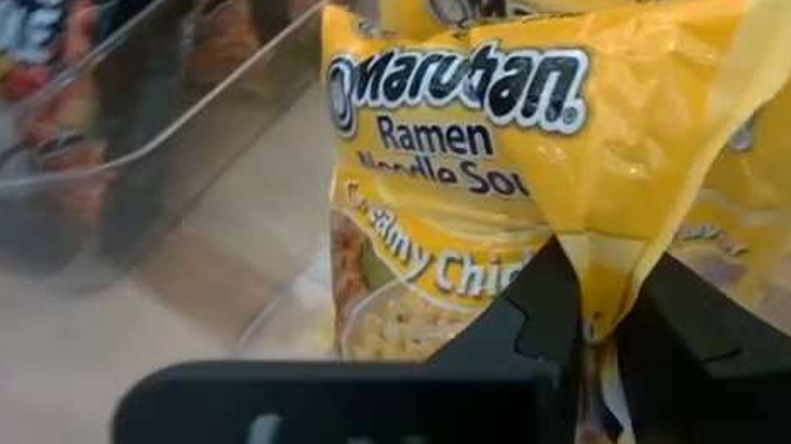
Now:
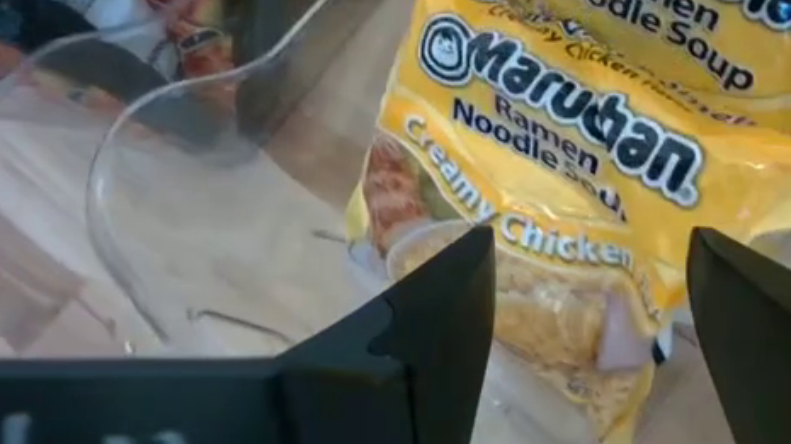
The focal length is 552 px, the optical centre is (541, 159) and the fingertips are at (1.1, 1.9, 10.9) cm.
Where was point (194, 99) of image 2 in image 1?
[48, 211]
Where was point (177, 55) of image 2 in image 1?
[31, 163]
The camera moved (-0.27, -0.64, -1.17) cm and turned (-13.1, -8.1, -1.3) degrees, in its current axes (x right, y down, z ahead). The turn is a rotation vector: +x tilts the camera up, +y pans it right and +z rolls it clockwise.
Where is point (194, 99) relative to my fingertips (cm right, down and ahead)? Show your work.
In image 1: (48, 211)
Lens distortion: small, but the parallax is too slight for a reliable depth
Depth ≈ 23.1 cm
Right of the camera ≈ -14.7 cm
Down from the camera ≈ -2.5 cm
Offset = (right, down, depth) - fingertips = (-14.7, -2.5, 23.1) - (1.1, 1.9, 10.9) = (-15.8, -4.4, 12.2) cm
Between the fingers? no
